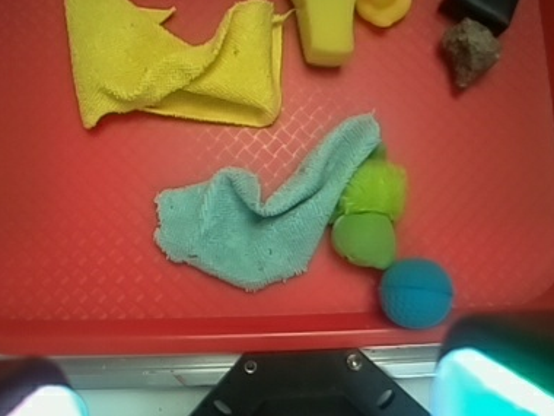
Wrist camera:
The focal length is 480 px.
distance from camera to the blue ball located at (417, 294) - 10.3 in
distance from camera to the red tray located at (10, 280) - 10.8 in
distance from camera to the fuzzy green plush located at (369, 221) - 10.4 in
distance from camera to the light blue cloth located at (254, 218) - 10.8 in
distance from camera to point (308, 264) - 11.0 in
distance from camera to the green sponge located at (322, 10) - 10.8 in
